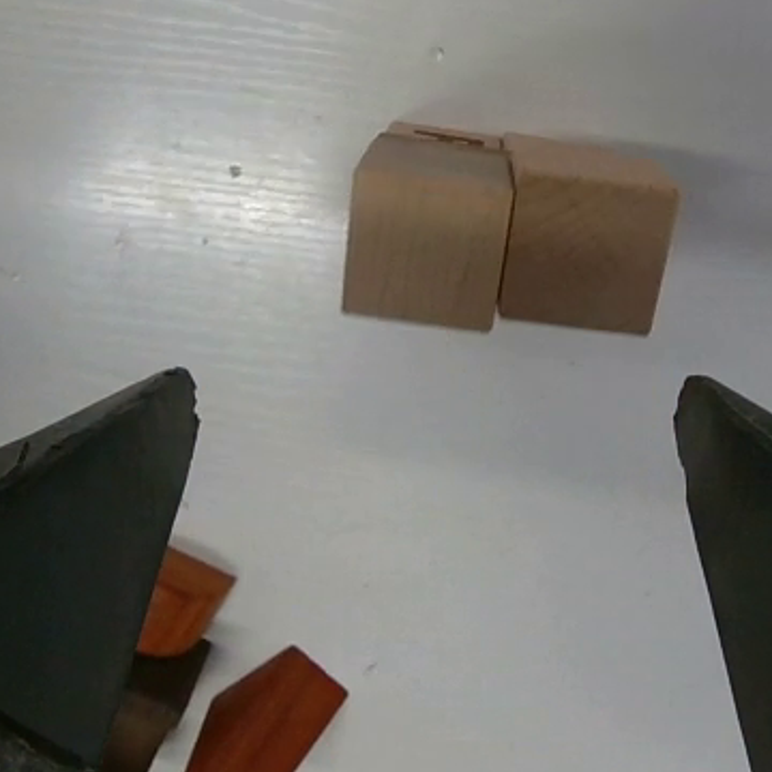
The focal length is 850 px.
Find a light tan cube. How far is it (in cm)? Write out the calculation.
Position in the image: (597, 209)
Endpoints: (512, 226), (667, 249)
Span in the image = √((667 − 512)² + (249 − 226)²) = 157 px
Real span ≈ 2.9 cm
Depth = focal length × real span / span in the image = 850 × 2.9 / 157 = 15.7 cm
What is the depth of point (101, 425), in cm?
11.5
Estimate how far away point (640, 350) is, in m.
0.248
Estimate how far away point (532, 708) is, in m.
0.300
